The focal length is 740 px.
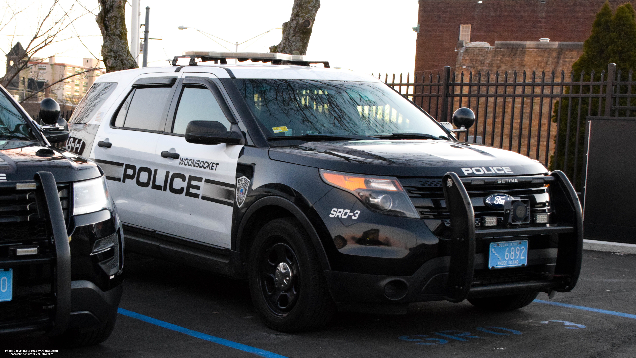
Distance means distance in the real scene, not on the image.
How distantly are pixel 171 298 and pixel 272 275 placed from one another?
54.7 inches

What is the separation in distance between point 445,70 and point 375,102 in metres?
5.49

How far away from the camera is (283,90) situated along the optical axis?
228 inches

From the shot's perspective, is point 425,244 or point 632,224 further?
point 632,224

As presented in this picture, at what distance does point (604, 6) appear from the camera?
22.6 meters

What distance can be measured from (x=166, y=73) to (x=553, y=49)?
3293 centimetres

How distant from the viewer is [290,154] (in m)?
5.00

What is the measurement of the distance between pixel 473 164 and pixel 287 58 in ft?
9.31

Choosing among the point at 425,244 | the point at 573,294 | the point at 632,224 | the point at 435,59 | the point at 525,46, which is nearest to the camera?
the point at 425,244

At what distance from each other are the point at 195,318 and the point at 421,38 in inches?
2117

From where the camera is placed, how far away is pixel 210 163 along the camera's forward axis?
5543 mm

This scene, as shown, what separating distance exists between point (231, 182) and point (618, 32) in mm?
19136

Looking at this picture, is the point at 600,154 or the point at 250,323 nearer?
the point at 250,323

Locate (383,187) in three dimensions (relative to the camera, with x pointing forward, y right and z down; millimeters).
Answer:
(4551, 400, 50)

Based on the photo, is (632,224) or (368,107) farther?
(632,224)

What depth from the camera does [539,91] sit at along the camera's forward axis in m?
28.9

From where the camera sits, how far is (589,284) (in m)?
7.08

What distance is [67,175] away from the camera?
3.93m

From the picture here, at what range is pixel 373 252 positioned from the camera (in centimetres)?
448

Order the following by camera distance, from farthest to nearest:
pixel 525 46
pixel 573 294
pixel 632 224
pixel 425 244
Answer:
pixel 525 46 → pixel 632 224 → pixel 573 294 → pixel 425 244

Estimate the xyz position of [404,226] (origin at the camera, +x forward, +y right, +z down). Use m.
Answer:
(4.46, 0.52, 0.28)

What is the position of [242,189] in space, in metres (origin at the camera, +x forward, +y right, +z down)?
(5.23, -0.53, 0.08)

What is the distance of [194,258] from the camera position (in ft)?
18.6
